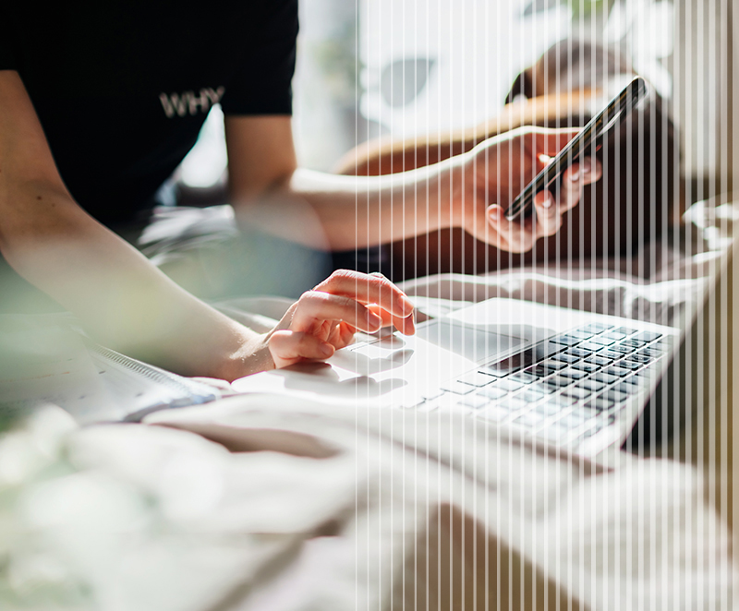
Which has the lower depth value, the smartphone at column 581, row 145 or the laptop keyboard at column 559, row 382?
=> laptop keyboard
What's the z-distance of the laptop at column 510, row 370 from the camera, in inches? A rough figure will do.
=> 17
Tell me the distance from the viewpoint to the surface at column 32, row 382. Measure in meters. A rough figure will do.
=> 0.42
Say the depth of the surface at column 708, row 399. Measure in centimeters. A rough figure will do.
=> 40
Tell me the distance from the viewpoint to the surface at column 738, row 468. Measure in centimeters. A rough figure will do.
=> 35
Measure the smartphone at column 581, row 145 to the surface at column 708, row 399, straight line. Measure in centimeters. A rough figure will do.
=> 23
